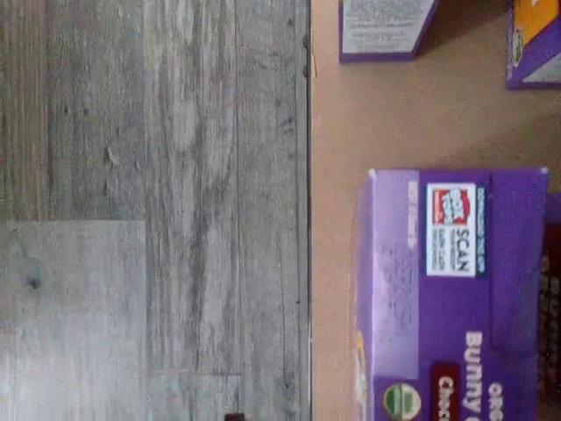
the spot at pixel (x=135, y=333) z-depth (m) = 0.427
the spot at pixel (x=326, y=343) depth (m) = 0.345
the grey plank floor at (x=149, y=211) depth estimate (m) = 0.426
the spot at pixel (x=203, y=143) camera depth (m) = 0.422
3D distance between the spot at pixel (x=62, y=43) and the grey plank floor at (x=149, y=211) (m) = 0.154
